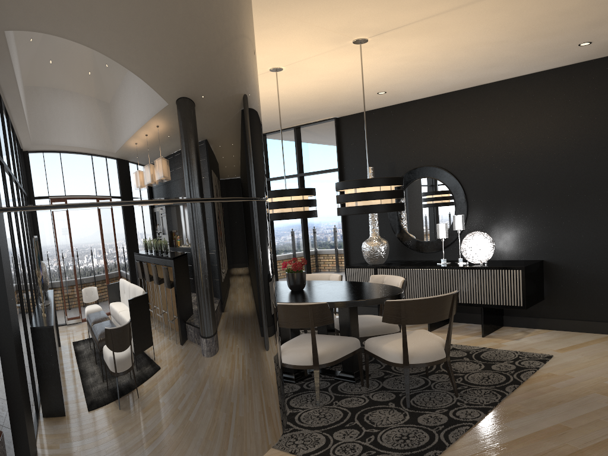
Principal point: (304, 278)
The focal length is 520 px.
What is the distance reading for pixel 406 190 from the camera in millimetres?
6617

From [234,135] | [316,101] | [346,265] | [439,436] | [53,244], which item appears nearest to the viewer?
[53,244]

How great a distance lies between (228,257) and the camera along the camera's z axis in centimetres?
111

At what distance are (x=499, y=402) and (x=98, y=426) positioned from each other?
133 inches

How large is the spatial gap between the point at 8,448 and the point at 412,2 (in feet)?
11.2

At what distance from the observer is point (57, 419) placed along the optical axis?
90 centimetres

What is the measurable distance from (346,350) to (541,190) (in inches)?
120

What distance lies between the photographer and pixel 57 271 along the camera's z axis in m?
0.89

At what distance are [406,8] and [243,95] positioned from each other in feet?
9.09

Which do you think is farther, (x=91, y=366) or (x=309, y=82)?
(x=309, y=82)

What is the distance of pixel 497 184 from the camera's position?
19.3 ft

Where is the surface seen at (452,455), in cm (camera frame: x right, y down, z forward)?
(86, 103, 303)

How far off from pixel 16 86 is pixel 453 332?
5595 millimetres

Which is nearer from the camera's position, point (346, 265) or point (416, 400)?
point (416, 400)

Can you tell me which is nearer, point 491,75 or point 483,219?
point 491,75

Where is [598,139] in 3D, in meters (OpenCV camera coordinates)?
(2.91, -1.37, 5.18)

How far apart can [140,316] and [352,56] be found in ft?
13.2

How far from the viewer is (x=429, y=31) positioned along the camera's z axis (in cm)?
394

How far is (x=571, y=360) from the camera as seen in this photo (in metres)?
4.60

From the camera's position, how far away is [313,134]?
7.47 meters

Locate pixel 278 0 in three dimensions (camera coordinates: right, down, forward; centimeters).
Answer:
(-15, -168, 317)

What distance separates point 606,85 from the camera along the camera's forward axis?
5.07 meters

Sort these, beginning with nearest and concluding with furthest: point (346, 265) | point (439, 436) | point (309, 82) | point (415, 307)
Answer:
point (439, 436) → point (415, 307) → point (309, 82) → point (346, 265)
